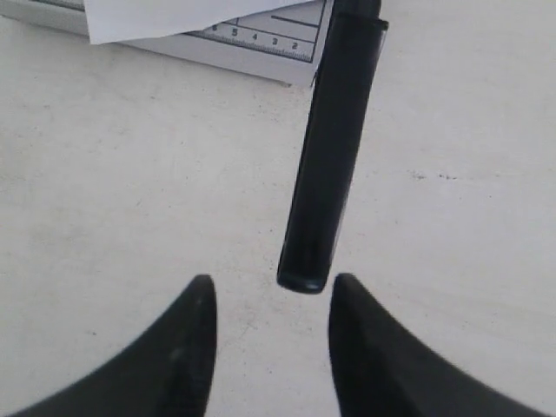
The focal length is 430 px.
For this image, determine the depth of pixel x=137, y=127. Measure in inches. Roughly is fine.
10 inches
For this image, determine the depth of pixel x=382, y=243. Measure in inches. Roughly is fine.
10 inches
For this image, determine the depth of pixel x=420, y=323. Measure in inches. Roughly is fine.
10 inches
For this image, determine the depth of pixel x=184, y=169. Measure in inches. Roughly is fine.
10 inches
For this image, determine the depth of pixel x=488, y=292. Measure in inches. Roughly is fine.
10 inches
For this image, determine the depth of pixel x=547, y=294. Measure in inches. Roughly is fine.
10 inches
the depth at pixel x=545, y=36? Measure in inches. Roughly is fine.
10 inches
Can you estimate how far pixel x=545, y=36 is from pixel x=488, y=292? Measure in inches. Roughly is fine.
6 inches
